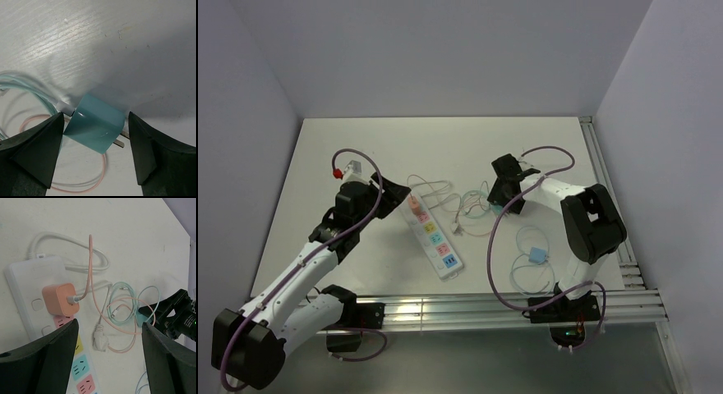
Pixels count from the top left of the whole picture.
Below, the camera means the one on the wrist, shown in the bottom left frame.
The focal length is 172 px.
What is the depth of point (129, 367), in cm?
44.8
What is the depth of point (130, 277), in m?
0.453
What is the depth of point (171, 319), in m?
0.395
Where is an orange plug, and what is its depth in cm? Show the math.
Location: (60, 298)
Endpoints: (56, 284), (65, 316)
Size in pixels = sqrt((65 - 56)**2 + (316 - 284)**2) = 33 px
True size ~ 4.2 cm
Depth = focal length * true size / size in pixels = 172 * 4.2 / 33 = 21.9 cm
